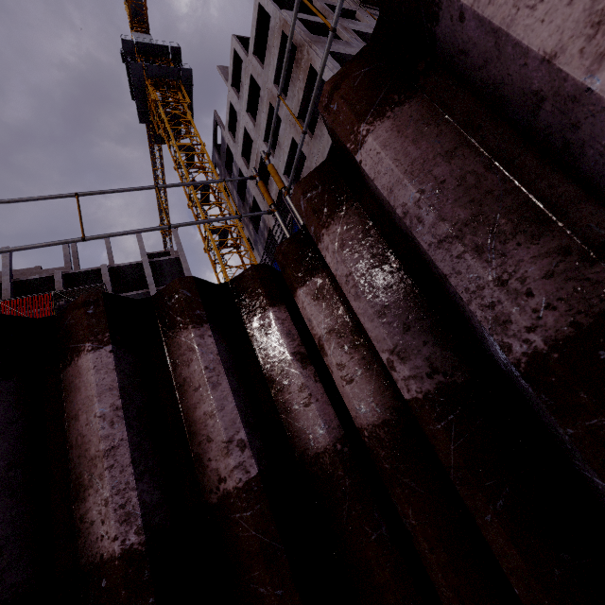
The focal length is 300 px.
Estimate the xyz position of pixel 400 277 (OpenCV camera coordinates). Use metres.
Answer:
(0.42, -0.11, 1.29)

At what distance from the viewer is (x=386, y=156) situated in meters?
1.05

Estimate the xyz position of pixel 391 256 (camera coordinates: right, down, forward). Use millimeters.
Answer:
(390, -200, 1321)

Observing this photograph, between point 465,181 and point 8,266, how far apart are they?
4088cm

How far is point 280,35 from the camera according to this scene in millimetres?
18234

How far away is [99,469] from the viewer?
131 cm

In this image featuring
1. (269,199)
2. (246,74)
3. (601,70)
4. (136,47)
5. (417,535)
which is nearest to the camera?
(601,70)

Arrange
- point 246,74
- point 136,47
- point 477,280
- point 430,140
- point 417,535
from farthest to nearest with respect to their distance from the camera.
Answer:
point 136,47
point 246,74
point 417,535
point 430,140
point 477,280

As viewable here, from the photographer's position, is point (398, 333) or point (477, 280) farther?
point (398, 333)

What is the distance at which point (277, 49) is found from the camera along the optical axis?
18844 mm

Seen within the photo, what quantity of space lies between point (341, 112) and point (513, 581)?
1756mm

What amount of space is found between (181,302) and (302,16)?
926 inches

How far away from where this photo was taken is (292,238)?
201 centimetres

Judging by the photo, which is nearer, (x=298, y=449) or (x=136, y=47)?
(x=298, y=449)

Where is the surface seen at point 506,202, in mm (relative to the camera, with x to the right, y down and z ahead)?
(574, -281, 852)

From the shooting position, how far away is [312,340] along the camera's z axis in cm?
206

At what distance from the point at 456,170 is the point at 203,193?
83.8ft

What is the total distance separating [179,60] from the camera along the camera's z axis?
33062 mm

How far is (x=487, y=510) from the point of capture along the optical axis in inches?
39.8

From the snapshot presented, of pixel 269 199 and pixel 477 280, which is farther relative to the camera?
pixel 269 199

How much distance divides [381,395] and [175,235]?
3961 centimetres

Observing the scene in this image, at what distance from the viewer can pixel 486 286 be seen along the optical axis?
2.77 ft

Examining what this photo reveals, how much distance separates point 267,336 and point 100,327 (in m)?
0.91
